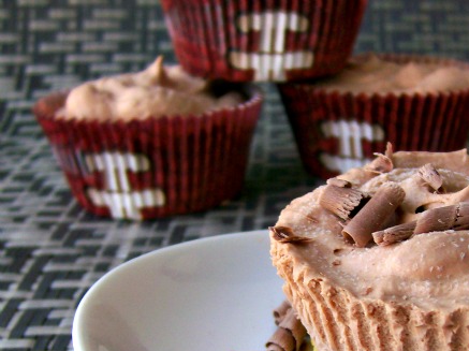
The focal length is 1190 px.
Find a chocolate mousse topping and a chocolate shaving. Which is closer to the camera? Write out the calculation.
Chocolate mousse topping: at (147, 96), depth ~ 36.5 cm
Chocolate shaving: at (453, 219), depth ~ 25.2 cm
Compare the depths: 25.2 < 36.5
Closer: chocolate shaving
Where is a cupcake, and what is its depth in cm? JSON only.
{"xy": [151, 142], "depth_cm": 36.4}
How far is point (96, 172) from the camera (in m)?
0.374
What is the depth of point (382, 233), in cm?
25.2
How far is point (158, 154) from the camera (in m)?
0.368
